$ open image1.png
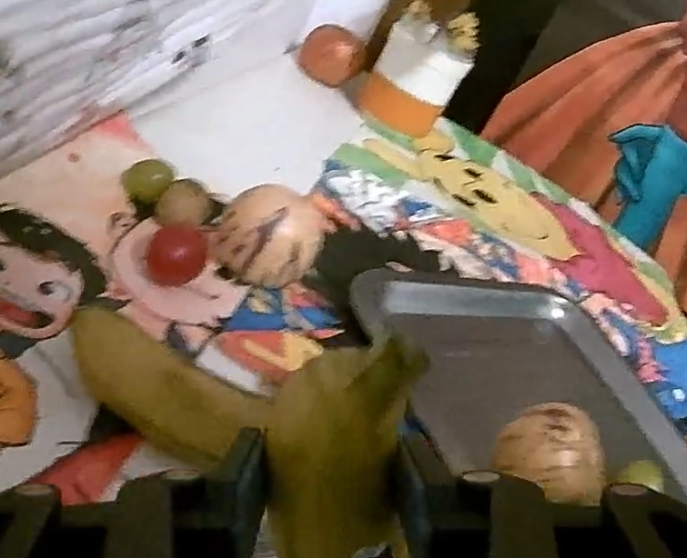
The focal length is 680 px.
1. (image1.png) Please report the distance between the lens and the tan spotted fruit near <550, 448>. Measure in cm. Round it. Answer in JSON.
{"answer_cm": 27}
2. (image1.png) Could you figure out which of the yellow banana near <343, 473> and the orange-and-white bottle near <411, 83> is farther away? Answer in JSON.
{"answer": "orange-and-white bottle"}
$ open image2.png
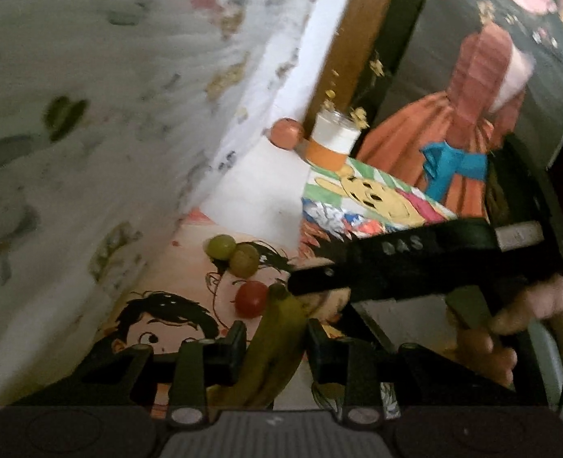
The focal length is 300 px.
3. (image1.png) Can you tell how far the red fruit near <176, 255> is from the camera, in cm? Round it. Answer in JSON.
{"answer_cm": 30}
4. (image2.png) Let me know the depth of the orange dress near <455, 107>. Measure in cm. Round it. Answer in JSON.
{"answer_cm": 70}
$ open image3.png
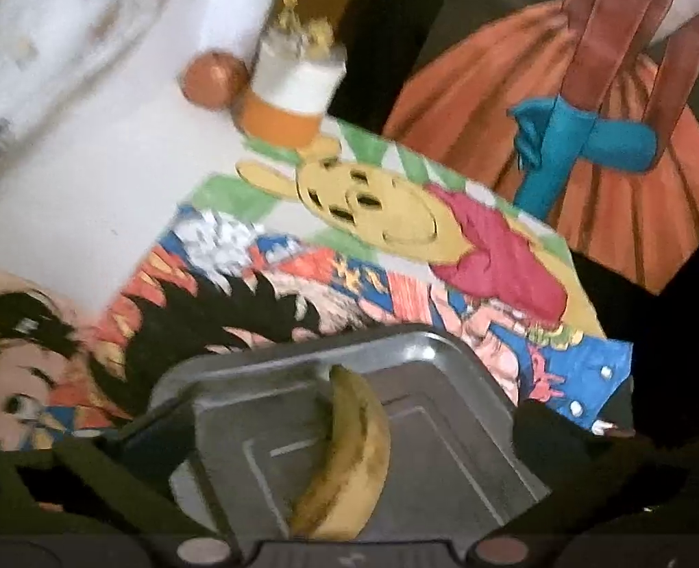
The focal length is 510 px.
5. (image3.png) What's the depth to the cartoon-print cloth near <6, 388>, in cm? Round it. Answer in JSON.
{"answer_cm": 20}
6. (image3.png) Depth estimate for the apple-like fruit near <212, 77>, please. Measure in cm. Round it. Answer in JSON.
{"answer_cm": 46}
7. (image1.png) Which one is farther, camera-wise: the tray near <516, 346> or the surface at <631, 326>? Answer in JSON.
{"answer": "surface at <631, 326>"}
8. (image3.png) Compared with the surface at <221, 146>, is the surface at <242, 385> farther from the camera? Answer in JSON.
{"answer": false}
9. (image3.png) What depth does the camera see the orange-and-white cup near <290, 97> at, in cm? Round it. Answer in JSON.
{"answer_cm": 44}
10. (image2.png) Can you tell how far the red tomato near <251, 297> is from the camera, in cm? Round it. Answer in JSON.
{"answer_cm": 23}
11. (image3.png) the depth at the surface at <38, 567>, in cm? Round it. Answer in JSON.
{"answer_cm": 5}
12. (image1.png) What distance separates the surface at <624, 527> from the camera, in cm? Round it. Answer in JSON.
{"answer_cm": 8}
